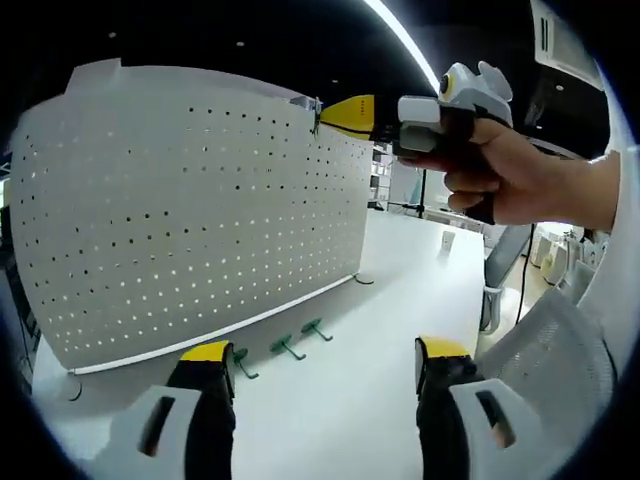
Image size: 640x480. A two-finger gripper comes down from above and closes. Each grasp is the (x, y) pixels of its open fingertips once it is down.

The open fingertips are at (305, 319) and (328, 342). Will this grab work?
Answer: Yes

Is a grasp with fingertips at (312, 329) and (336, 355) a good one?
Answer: No

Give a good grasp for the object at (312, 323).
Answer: [[310, 316], [314, 342]]

